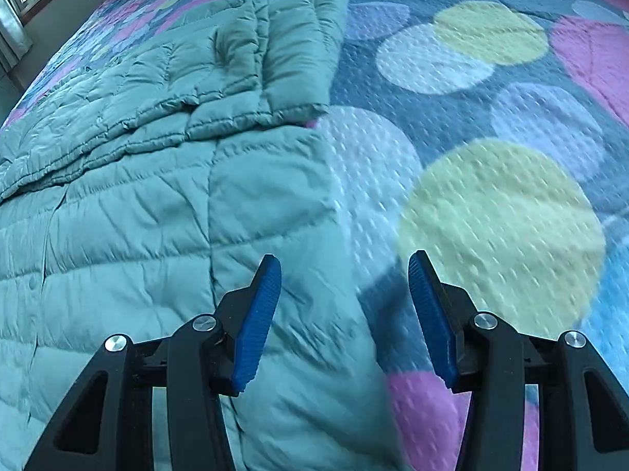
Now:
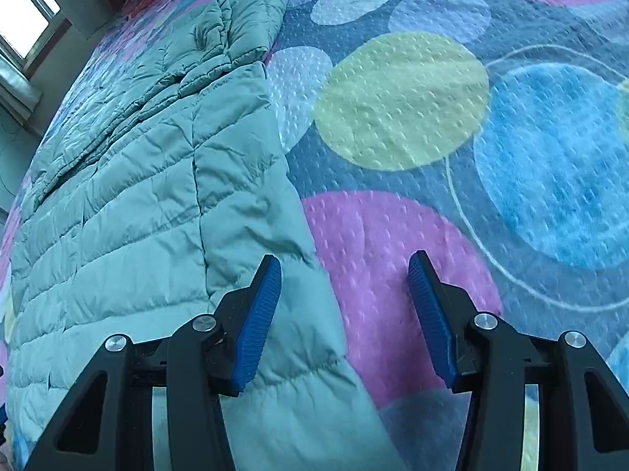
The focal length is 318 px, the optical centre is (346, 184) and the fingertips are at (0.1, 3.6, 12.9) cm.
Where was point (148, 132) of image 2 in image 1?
[138, 184]
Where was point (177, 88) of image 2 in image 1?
[185, 123]
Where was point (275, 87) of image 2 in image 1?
[333, 171]
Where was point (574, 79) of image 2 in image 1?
out of view
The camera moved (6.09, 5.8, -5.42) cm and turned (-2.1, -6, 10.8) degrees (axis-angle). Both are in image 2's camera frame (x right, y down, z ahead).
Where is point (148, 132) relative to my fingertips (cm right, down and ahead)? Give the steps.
Match in image 1: (138, 184)
Lens distortion: too large to triangulate
Depth by eye ≈ 21.9 cm
Right of the camera ≈ -16.2 cm
Down from the camera ≈ -4.2 cm
Offset = (right, down, depth) − fingertips = (-16.2, -4.2, 21.9) − (0.1, 3.6, 12.9) = (-16.3, -7.8, 9.0) cm
Between the fingers? no
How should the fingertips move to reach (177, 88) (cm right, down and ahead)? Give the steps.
Match in image 1: (185, 123)
Lens distortion: too large to triangulate
Depth by eye ≈ 24.6 cm
Right of the camera ≈ -15.2 cm
Down from the camera ≈ -8.6 cm
Offset = (right, down, depth) − fingertips = (-15.2, -8.6, 24.6) − (0.1, 3.6, 12.9) = (-15.3, -12.2, 11.7) cm
Between the fingers? no
